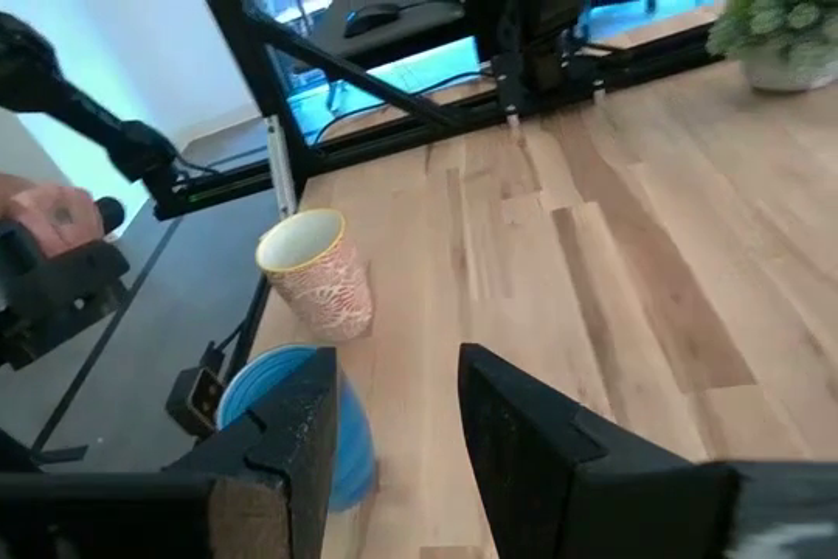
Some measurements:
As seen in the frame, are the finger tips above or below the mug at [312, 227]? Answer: Below.
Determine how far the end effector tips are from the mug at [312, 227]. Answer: 0.367 m.
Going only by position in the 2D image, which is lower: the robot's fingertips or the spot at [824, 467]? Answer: The spot at [824, 467].
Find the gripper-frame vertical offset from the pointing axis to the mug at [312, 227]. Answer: Down: 0.062 m.
